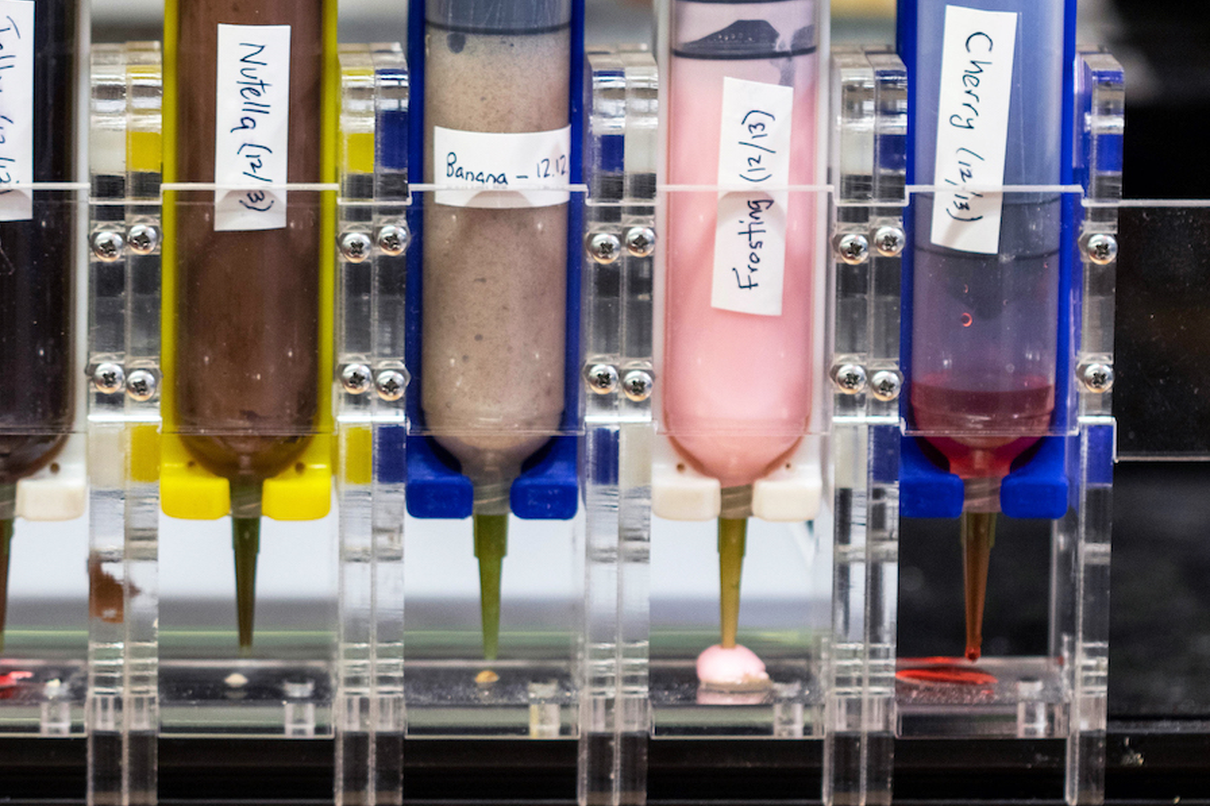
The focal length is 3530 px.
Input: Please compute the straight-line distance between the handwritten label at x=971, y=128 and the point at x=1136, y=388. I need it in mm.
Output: 56 mm
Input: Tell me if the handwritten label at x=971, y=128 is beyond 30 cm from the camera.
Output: Yes
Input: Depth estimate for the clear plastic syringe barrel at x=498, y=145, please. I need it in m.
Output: 0.611 m
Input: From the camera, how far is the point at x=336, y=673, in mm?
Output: 621 mm
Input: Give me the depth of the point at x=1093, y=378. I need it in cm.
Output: 62.2 cm
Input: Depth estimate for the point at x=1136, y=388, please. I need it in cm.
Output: 62.5 cm
